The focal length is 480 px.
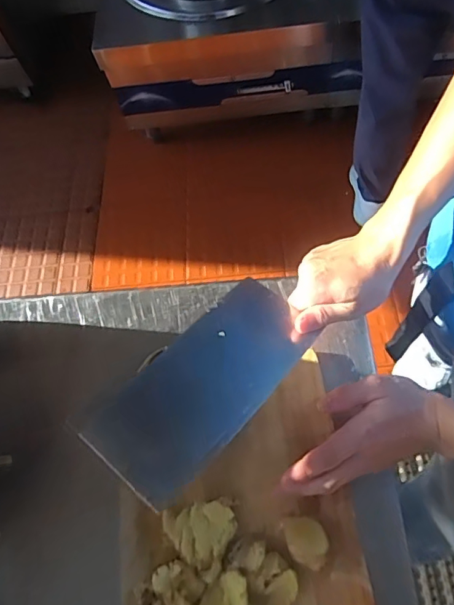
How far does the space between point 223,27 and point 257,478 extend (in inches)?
42.53

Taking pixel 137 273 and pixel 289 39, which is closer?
pixel 289 39

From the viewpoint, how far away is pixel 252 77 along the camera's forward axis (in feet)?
4.145

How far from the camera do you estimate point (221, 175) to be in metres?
1.561

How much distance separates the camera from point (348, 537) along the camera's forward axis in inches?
17.71

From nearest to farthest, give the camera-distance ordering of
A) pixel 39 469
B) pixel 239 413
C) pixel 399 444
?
pixel 239 413 < pixel 399 444 < pixel 39 469

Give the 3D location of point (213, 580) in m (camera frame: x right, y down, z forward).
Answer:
(-0.009, 0.217, 0.439)

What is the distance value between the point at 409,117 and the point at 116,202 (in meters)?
0.930

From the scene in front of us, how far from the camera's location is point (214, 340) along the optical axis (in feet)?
1.403

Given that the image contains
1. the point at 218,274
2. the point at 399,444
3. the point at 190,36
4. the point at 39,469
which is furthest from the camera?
the point at 218,274

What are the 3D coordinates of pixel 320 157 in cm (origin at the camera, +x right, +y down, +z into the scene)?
(30.7, -47.3, 147.7)

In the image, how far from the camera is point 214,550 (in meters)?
0.449

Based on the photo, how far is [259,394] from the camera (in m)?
0.404

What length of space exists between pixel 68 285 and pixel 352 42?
3.529 ft

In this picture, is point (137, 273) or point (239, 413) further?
point (137, 273)

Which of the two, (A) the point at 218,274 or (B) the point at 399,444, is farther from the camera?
(A) the point at 218,274

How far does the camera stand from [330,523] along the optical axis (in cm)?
45.7

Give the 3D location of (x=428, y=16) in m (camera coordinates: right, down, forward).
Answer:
(0.379, -0.534, 0.792)

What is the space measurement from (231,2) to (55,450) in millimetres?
1118

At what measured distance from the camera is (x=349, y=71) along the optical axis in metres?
1.269

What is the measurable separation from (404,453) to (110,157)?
1347 millimetres

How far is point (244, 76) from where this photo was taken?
1255mm

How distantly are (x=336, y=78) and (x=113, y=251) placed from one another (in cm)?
86.9
